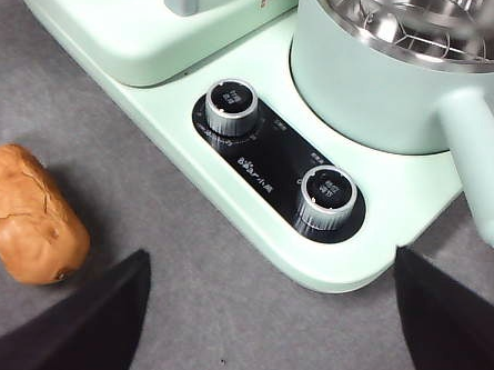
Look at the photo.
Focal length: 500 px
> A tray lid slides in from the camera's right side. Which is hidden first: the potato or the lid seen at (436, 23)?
the lid
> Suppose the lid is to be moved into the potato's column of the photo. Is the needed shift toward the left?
yes
